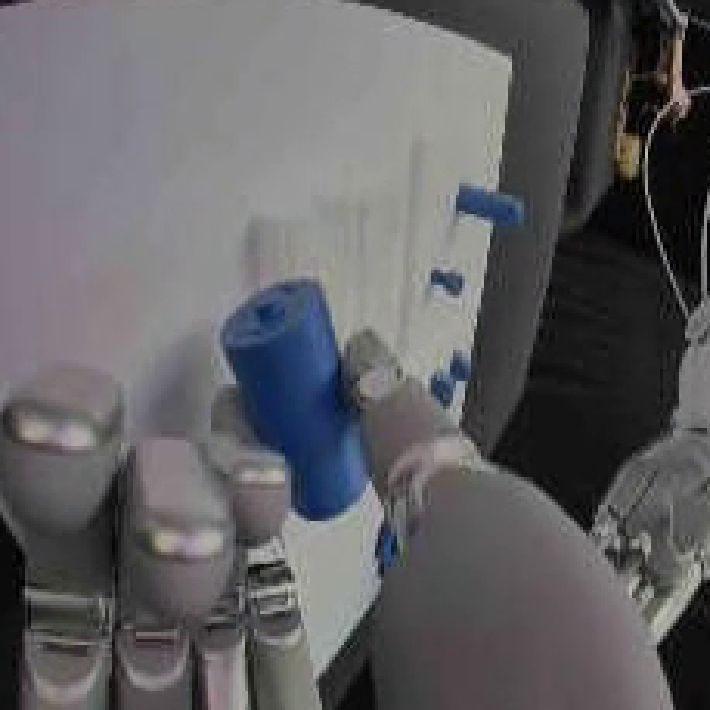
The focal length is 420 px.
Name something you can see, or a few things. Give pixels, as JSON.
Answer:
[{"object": "blue cylinder", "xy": [296, 389]}]

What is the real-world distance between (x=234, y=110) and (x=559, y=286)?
2.18 meters

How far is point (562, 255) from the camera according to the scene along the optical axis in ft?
7.51

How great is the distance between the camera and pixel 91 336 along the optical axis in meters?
0.11

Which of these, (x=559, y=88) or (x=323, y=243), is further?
(x=559, y=88)

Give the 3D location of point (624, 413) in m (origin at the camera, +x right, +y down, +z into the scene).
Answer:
(0.999, 0.117, 1.376)

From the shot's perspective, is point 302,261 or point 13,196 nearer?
point 13,196

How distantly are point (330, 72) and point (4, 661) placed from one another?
218 mm

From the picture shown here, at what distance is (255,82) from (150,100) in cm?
4.1

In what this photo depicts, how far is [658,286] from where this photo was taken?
2.22 m

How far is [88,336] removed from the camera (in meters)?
0.11

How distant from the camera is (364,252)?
0.697ft

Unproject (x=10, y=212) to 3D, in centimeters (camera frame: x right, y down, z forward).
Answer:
(-8.4, -3.5, 8.4)

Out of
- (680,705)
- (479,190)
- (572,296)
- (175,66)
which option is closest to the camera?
(175,66)

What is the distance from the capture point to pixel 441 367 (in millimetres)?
349

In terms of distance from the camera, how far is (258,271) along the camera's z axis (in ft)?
0.52

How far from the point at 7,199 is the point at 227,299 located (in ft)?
0.27

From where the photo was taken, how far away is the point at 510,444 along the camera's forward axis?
1227mm
